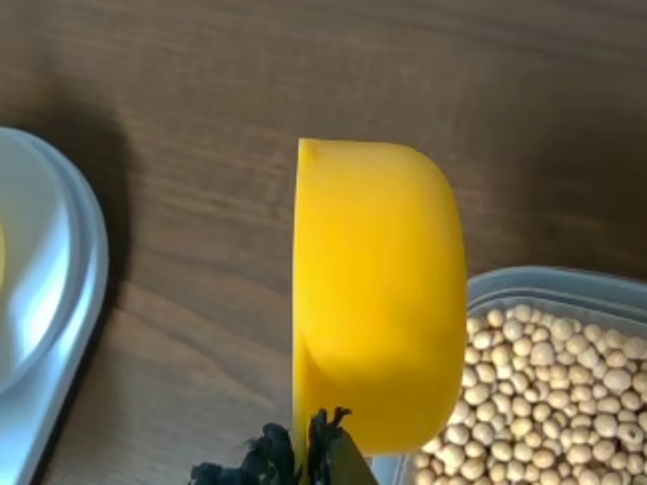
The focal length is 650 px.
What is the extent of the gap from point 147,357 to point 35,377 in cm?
5.1

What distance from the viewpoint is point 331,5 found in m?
0.337

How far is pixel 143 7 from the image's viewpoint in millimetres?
358

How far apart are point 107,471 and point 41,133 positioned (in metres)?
0.183

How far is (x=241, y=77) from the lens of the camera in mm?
335

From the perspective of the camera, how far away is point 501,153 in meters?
0.300

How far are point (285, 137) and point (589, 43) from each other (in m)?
0.147

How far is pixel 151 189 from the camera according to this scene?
326 mm

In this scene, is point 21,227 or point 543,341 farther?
point 21,227

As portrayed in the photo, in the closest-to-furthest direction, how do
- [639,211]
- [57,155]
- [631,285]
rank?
[631,285] < [639,211] < [57,155]

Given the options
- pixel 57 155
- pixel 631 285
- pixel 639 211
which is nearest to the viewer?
pixel 631 285

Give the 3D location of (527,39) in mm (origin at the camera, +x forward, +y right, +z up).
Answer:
(313, 96, 95)

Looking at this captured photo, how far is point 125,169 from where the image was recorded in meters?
0.332

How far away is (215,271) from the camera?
0.309 m

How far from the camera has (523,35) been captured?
31.4cm

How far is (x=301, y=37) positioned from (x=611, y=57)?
0.482 ft

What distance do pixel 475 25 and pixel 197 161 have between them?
151mm

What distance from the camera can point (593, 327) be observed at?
0.222 metres

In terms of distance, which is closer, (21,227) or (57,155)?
(21,227)

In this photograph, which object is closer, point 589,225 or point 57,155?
point 589,225

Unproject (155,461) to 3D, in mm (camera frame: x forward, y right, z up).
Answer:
(289, -77, -100)

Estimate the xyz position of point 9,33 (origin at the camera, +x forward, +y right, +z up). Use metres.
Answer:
(0.370, -0.184, 0.123)
